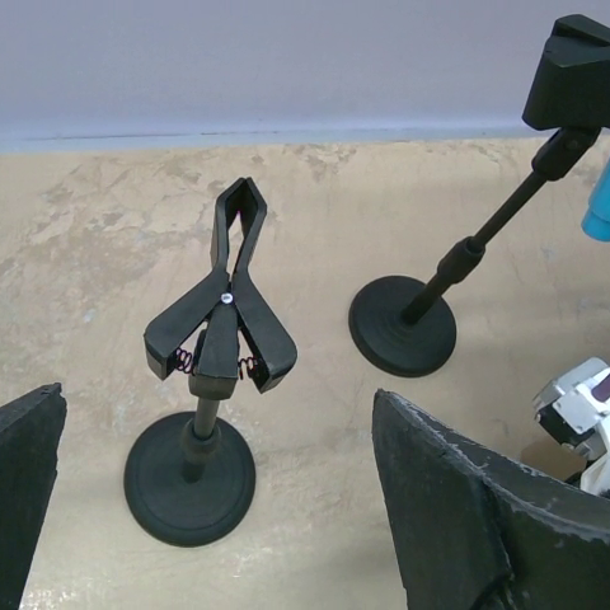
**Question:** The empty stand at column 191, row 470 stays put while the empty spring clip at column 223, row 318 is moved to it. Is that move closer to the camera or farther from the camera?
**Answer:** farther

**Question:** In the image, going from the empty stand at column 191, row 470 to the empty spring clip at column 223, row 318, is the direction up or down?
**Answer:** up

**Question:** Which way does the empty stand at column 191, row 470 need to move, left or right, to be horizontally centred in the photo?
**Answer:** right

